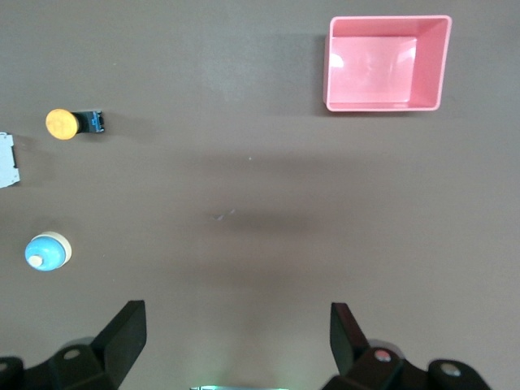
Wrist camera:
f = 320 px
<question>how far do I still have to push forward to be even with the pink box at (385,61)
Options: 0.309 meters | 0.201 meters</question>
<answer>0.309 meters</answer>
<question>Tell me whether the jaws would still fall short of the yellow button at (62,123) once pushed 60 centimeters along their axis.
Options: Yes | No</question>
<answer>No</answer>
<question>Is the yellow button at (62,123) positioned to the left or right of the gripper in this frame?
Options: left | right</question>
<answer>left</answer>
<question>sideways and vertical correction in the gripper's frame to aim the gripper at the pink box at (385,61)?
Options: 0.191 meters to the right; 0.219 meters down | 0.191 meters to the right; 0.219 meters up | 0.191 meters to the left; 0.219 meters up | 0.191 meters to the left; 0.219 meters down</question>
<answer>0.191 meters to the right; 0.219 meters up</answer>
